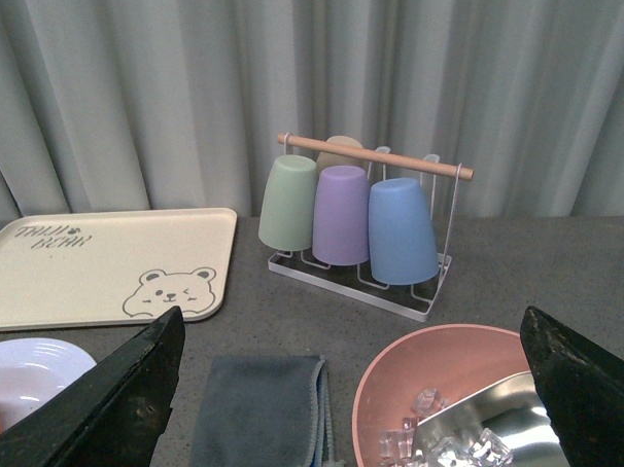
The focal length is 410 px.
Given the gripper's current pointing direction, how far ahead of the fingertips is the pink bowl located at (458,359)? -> The pink bowl is 17.8cm ahead.
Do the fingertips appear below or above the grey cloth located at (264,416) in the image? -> The fingertips appear above the grey cloth located at (264,416) in the image.
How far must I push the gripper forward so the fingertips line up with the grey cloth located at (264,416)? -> 16.6cm along the approach axis.
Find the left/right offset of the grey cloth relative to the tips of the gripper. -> That's 5.3cm left.
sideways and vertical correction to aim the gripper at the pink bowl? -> Correction is 12.2cm right and 21.5cm down.
